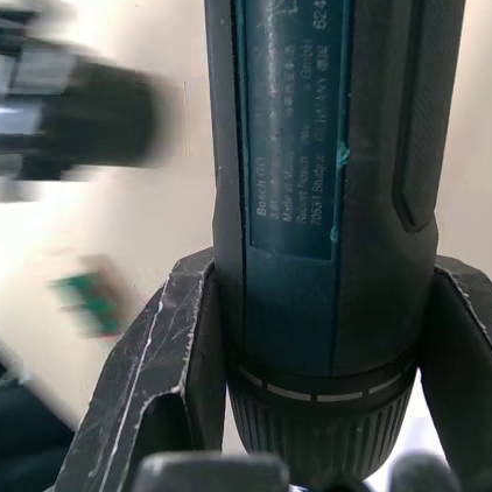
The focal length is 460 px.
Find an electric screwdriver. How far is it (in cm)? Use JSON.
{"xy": [335, 26], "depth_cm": 5.4}
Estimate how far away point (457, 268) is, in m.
0.077
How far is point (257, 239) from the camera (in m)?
0.065
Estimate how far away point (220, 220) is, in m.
0.069
